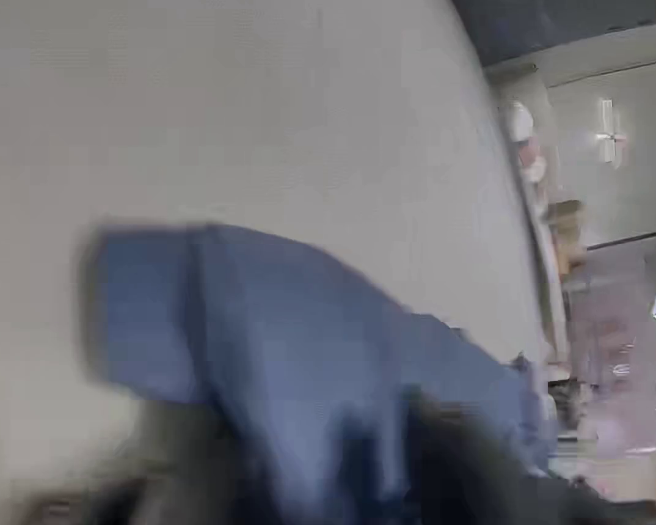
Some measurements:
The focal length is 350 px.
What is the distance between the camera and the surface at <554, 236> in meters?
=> 4.33 m
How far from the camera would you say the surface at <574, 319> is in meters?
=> 6.03 m
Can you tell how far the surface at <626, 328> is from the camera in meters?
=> 4.98 m
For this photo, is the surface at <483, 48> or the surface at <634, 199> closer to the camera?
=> The surface at <483, 48>
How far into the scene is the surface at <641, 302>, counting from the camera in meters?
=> 4.77 m
